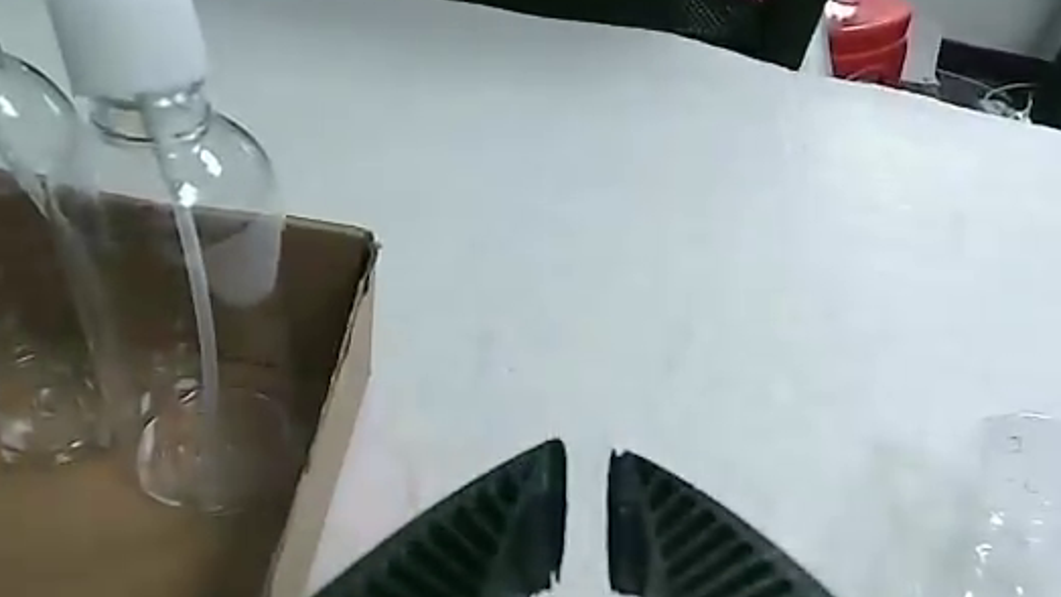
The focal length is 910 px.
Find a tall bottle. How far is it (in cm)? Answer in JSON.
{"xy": [167, 206], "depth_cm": 16.4}
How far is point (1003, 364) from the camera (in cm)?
31.6
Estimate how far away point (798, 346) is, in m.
0.30
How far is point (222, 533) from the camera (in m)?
0.22
